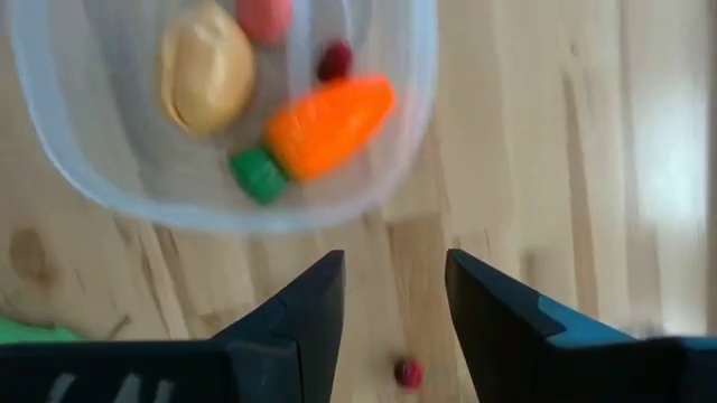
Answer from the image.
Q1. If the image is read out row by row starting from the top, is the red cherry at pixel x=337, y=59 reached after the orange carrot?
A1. no

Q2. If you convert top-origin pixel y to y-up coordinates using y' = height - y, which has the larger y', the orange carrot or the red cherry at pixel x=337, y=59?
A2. the red cherry

